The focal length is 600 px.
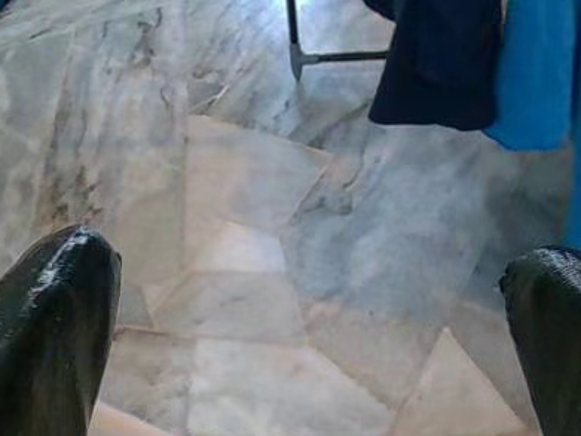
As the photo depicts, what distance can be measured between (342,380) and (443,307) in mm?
184

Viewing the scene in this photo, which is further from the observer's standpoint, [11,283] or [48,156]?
[48,156]

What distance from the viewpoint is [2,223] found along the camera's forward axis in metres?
1.15

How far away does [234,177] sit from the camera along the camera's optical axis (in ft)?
3.67

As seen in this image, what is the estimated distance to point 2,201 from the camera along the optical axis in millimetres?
1192

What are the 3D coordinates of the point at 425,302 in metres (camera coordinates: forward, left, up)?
(0.888, -0.199, -0.126)

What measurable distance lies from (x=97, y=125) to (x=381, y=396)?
84.6cm

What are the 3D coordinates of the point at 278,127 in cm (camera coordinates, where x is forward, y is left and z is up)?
(118.6, 2.4, 17.6)

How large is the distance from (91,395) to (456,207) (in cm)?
94.9

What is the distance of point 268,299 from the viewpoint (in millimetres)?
938

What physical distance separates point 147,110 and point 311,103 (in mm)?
355

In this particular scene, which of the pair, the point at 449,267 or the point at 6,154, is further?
the point at 6,154

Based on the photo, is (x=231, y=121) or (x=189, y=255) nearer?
(x=189, y=255)

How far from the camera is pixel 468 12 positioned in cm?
54.1

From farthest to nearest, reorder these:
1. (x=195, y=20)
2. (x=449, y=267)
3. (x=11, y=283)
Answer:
(x=195, y=20) → (x=449, y=267) → (x=11, y=283)

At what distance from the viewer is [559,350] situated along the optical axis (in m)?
0.08

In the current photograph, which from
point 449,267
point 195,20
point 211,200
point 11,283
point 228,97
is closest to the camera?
point 11,283

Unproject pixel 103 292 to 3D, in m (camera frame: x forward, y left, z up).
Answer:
(0.091, 0.029, -0.011)

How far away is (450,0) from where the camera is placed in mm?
537

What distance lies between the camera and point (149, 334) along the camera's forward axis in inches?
36.85

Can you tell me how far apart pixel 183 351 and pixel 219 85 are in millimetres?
628

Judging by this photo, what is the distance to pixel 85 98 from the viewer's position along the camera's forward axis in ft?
4.45

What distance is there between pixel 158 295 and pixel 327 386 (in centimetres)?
32.6
